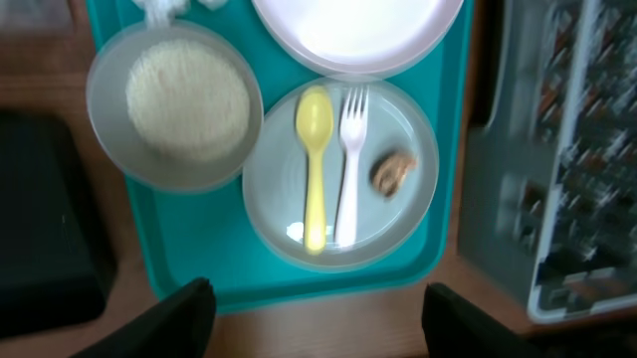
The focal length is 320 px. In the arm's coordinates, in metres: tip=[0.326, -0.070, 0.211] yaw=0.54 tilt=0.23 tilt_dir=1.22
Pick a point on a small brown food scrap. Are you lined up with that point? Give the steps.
Small brown food scrap: at (394, 165)
Spot straight below the gripper: (276, 146)
Offset right in the picture ≈ 0.109 m
Offset up in the picture ≈ -0.018 m
Picture right, in the arm's axes = (cos(yaw), sin(yaw)) = (cos(0.54), sin(0.54)) = (0.858, 0.514)
Picture up, in the arm's axes = (-sin(yaw), cos(yaw)) = (-0.514, 0.858)
Move = offset right · picture right + offset up · picture up = 0.109 · (0.858, 0.514) + (-0.018) · (-0.514, 0.858) = (0.103, 0.041) m
Goal = tip + move = (0.326, -0.070) + (0.103, 0.041) = (0.429, -0.029) m
Distance to move = √(0.103² + 0.041²) = 0.111 m
Lined up (within 0.02 m)? 0.111 ≥ 0.02, so no
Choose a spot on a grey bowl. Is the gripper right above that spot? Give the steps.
Grey bowl: at (173, 175)
Spot straight below the gripper: (276, 146)
Offset right in the picture ≈ -0.085 m
Offset up in the picture ≈ -0.017 m
Picture right, in the arm's axes = (cos(yaw), sin(yaw)) = (cos(0.54), sin(0.54)) = (0.858, 0.514)
Picture up, in the arm's axes = (-sin(yaw), cos(yaw)) = (-0.514, 0.858)
Move = offset right · picture right + offset up · picture up = -0.085 · (0.858, 0.514) + (-0.017) · (-0.514, 0.858) = (-0.064, -0.058) m
Goal = tip + move = (0.326, -0.070) + (-0.064, -0.058) = (0.262, -0.128) m
Distance to move = √((-0.064)² + (-0.058)²) = 0.086 m
Lined up (within 0.02 m)? 0.086 ≥ 0.02, so no
